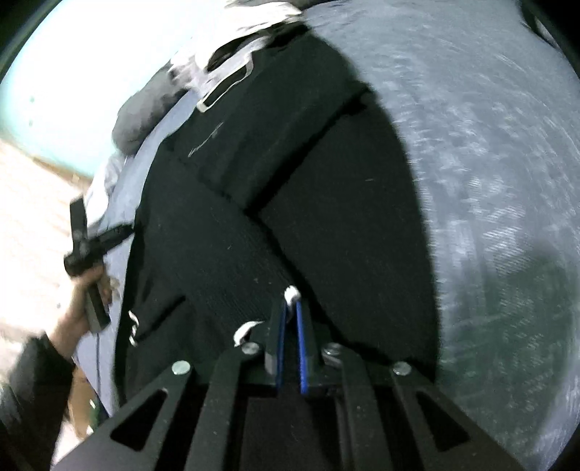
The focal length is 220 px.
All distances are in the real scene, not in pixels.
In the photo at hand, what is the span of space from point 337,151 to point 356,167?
0.074ft

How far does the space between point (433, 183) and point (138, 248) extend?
393 millimetres

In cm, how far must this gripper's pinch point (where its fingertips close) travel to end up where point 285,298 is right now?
1.1

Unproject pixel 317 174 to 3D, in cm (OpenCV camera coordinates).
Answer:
(2.0, -5.1, 14.9)

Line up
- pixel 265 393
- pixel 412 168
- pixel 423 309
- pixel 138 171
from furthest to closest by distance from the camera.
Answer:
pixel 138 171, pixel 412 168, pixel 423 309, pixel 265 393

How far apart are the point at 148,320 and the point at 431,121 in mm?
352

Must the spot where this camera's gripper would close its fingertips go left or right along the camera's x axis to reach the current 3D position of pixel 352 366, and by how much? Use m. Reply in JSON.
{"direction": "right", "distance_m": 0.021}

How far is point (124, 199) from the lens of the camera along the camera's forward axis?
59.8cm

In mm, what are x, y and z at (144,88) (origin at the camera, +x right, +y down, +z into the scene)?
(-706, -775, 703)

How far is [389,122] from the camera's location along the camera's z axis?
0.133 meters

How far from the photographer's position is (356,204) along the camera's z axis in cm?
12.6

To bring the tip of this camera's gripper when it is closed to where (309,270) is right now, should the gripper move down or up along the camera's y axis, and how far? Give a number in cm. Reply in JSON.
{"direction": "up", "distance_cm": 2.3}

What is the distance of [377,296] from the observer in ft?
0.341

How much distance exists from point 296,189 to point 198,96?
0.649 metres

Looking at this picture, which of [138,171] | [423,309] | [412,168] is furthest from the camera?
[138,171]

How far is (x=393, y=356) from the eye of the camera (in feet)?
0.286

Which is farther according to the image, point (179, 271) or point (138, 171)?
point (138, 171)

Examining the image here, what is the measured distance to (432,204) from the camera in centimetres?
10.4

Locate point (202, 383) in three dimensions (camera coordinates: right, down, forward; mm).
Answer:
(-30, 46, 61)

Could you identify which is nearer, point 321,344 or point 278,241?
point 321,344

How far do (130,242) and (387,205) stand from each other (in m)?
0.468

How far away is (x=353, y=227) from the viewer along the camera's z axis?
0.124 m

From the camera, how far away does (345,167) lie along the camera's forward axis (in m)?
0.137

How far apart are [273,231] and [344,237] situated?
2.14 inches

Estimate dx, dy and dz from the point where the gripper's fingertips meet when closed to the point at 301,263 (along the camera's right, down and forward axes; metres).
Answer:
(0.006, -0.027, 0.008)

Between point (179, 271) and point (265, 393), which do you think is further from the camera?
point (179, 271)

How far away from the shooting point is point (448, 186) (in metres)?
0.100
